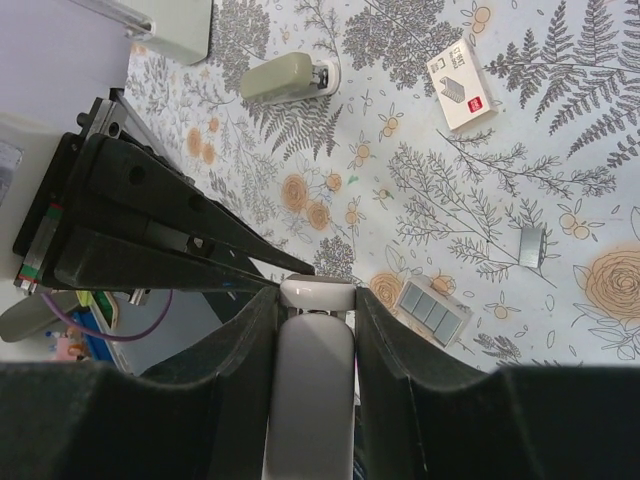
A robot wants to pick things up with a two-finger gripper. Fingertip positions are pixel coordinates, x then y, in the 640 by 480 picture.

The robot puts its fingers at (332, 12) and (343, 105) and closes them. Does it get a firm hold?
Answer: No

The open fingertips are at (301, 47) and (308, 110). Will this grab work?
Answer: Yes

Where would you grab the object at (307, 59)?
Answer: [[283, 43], [292, 125]]

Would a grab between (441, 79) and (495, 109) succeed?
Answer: No

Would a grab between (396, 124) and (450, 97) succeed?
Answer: No

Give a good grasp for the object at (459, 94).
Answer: [[432, 107], [500, 65]]

